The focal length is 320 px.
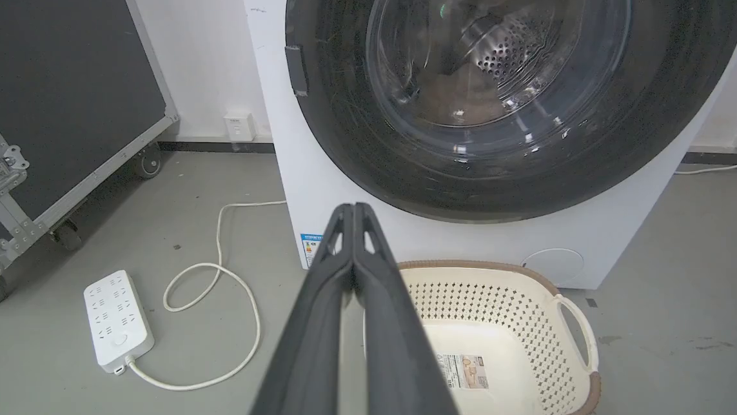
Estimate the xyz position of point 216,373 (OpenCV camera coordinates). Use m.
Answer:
(-0.278, 0.304, 0.572)

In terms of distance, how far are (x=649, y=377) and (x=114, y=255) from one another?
1208 millimetres

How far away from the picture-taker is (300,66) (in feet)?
1.25

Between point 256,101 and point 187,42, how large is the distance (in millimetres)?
275

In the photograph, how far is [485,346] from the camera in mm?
592

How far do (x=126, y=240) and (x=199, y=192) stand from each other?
24.5 centimetres

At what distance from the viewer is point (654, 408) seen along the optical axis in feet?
1.66

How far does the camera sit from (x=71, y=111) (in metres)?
0.72

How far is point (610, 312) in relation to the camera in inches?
25.20

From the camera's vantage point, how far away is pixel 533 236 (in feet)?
1.86

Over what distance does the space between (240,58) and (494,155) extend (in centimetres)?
87.7

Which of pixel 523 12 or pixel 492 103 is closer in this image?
pixel 523 12

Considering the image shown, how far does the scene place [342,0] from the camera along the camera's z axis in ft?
1.16

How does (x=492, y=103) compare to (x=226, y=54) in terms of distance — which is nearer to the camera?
(x=492, y=103)

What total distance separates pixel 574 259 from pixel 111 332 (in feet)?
2.99

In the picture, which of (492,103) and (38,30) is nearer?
(492,103)

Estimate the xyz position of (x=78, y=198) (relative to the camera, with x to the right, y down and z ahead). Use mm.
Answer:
(-744, -22, 758)

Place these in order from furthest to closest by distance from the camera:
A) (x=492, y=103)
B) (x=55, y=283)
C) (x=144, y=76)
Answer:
(x=144, y=76)
(x=55, y=283)
(x=492, y=103)

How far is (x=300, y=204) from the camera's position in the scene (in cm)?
58.1

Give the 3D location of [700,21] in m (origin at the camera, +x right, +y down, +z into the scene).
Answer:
(0.345, -0.192, 0.303)

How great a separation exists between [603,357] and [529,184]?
1.251ft

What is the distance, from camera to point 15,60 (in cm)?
58.2

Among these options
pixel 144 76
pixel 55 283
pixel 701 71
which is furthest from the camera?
pixel 144 76
